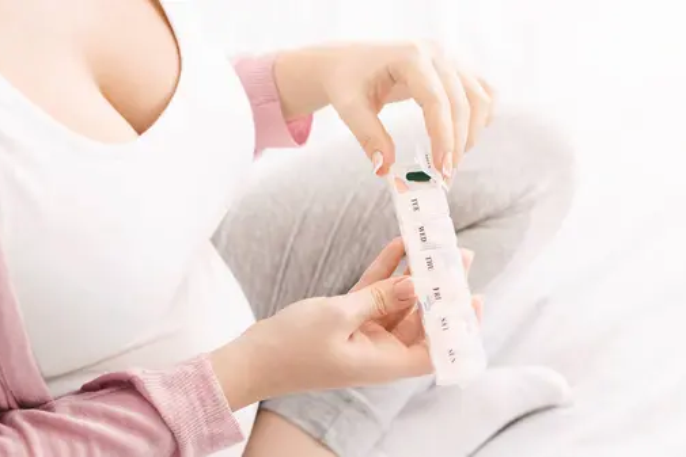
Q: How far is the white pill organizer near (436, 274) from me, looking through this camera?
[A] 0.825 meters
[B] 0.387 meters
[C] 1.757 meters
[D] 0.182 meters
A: A
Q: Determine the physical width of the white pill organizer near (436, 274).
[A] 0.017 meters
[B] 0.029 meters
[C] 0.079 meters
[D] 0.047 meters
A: B
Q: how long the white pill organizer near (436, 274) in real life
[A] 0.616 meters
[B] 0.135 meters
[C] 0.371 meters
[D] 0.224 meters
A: B
